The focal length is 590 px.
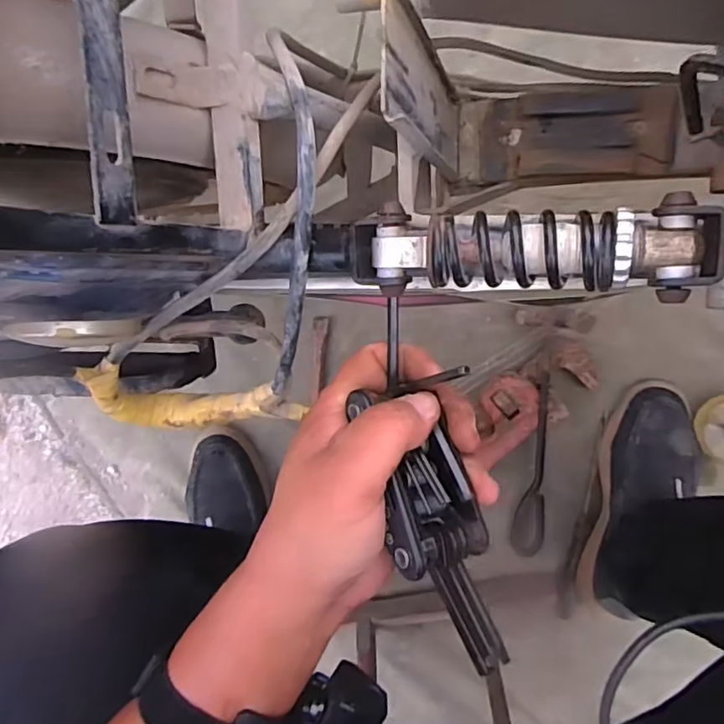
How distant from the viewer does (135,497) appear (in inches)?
31.14

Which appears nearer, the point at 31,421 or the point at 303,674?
the point at 303,674

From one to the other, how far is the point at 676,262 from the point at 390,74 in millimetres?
150

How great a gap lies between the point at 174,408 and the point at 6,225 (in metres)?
0.204

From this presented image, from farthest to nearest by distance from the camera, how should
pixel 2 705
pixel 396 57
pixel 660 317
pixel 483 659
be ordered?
pixel 660 317, pixel 2 705, pixel 396 57, pixel 483 659

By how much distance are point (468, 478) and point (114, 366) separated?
201mm

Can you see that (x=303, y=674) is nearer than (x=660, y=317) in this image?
Yes

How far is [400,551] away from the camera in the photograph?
259mm

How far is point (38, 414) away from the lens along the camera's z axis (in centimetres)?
78.8

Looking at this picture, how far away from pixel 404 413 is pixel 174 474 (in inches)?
22.54

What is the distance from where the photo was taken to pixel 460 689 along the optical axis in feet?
2.518

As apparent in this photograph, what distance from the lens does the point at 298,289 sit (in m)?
0.290

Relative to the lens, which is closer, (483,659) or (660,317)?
(483,659)

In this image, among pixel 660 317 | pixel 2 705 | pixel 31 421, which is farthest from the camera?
pixel 31 421

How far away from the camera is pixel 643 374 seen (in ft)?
2.198

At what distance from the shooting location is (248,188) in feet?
0.997

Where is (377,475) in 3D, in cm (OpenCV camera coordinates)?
(0.6, 4.7, 24.7)

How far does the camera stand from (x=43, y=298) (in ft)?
0.789

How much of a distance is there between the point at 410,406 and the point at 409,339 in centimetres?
48.0

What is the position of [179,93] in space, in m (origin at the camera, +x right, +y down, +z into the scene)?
(-0.090, -0.132, 0.292)

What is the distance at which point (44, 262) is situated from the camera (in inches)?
8.62

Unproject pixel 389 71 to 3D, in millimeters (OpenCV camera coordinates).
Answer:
(12, -132, 269)
